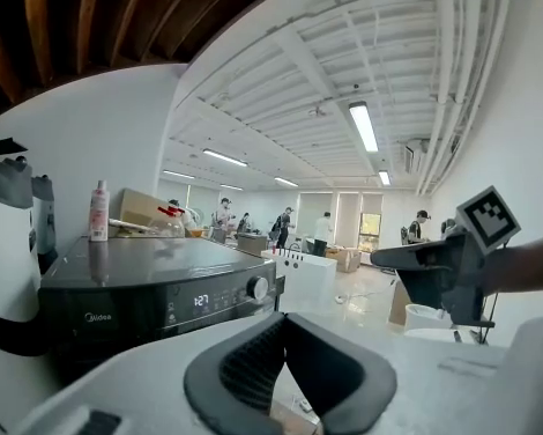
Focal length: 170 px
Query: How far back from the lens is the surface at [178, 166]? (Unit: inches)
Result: 189.5 in.
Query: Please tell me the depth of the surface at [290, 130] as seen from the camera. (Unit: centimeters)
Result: 297.1 cm.
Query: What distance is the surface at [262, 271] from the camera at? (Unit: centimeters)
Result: 51.4 cm.
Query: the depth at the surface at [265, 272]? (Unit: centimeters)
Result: 52.6 cm.
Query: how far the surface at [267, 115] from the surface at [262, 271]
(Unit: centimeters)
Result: 272.5 cm.
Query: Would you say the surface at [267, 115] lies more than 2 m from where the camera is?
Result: Yes.
